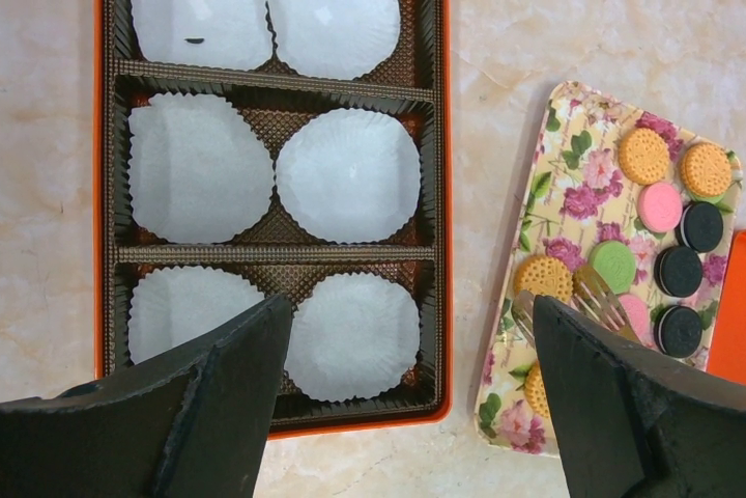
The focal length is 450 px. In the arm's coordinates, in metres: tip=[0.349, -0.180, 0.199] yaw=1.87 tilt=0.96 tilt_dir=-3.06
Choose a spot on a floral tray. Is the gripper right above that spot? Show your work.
Floral tray: pixel (578, 213)
Spot straight below the gripper: (340, 291)
Error right in the image ≈ 0.200 m
Error up in the image ≈ 0.064 m
Image right, in the arm's axes = (cos(yaw), sin(yaw)) = (cos(1.87), sin(1.87)) = (-0.295, 0.956)
Image up, in the arm's axes = (-sin(yaw), cos(yaw)) = (-0.956, -0.295)
Move = error right × image right + error up × image up = 0.200 × (-0.295, 0.956) + 0.064 × (-0.956, -0.295) = (-0.120, 0.172) m
New position = tip + move = (0.349, -0.180) + (-0.120, 0.172) = (0.229, -0.008) m
Length of the move = √((-0.120)² + 0.172²) = 0.210 m
Lined up (within 0.02 m)? 0.210 ≥ 0.02, so no
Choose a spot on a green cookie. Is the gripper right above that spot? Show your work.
Green cookie: pixel (611, 258)
Spot straight below the gripper: (340, 291)
Error right in the image ≈ 0.226 m
Error up in the image ≈ 0.026 m
Image right, in the arm's axes = (cos(yaw), sin(yaw)) = (cos(1.87), sin(1.87)) = (-0.295, 0.956)
Image up, in the arm's axes = (-sin(yaw), cos(yaw)) = (-0.956, -0.295)
Move = error right × image right + error up × image up = 0.226 × (-0.295, 0.956) + 0.026 × (-0.956, -0.295) = (-0.092, 0.208) m
New position = tip + move = (0.349, -0.180) + (-0.092, 0.208) = (0.257, 0.028) m
Length of the move = √((-0.092)² + 0.208²) = 0.227 m
Lined up (within 0.02 m)? 0.227 ≥ 0.02, so no
